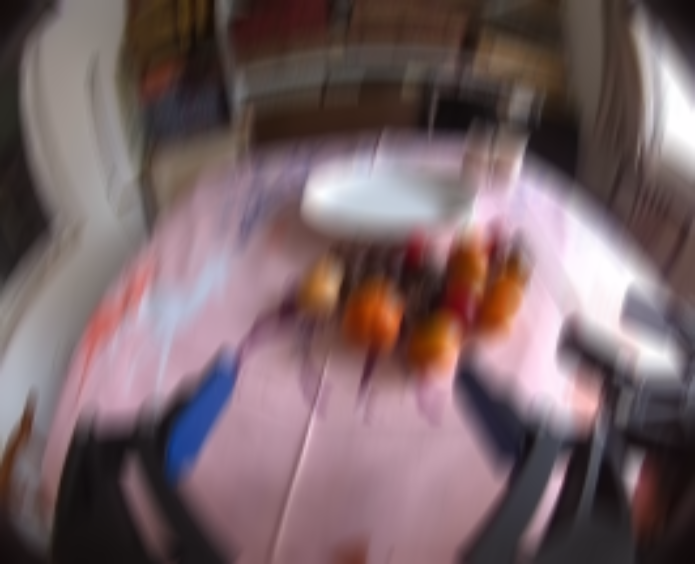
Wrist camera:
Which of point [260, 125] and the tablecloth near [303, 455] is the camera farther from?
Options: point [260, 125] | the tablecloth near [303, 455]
point [260, 125]
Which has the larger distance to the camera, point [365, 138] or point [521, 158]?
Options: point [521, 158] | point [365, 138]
point [365, 138]
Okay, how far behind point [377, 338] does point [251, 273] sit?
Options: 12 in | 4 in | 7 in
4 in
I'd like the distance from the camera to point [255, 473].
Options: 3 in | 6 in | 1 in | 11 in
6 in
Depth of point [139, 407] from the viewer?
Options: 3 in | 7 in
7 in
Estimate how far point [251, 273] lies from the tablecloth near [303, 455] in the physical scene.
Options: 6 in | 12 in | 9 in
9 in
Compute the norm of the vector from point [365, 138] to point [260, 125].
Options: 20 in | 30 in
20 in
